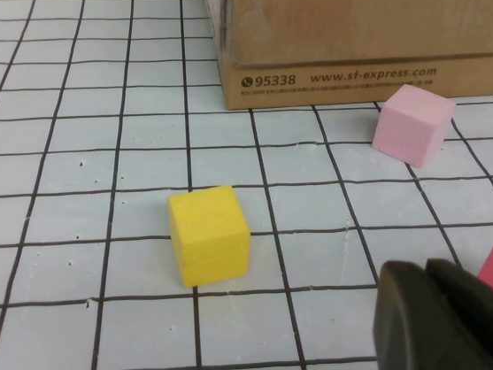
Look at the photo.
- Is the pink cube located at (412, 125) wider than 0.09m across? True or false?
= false
- In terms of the image's left and right, which way does the yellow cube located at (207, 235) go to reach the pink cube located at (412, 125)?
= right
- In the image, should the yellow cube located at (207, 235) move up or down to reach the pink cube located at (412, 125)?
= up
